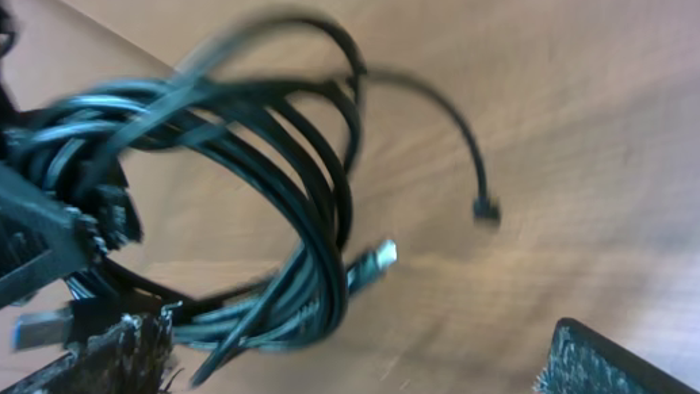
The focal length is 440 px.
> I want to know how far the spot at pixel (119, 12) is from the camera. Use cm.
approximately 77.9 cm
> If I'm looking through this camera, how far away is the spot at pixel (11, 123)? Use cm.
approximately 17.7 cm
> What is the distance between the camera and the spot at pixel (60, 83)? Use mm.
approximately 844 mm
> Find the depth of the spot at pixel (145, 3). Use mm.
approximately 736 mm
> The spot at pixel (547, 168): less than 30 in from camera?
yes
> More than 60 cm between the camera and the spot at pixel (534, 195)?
no
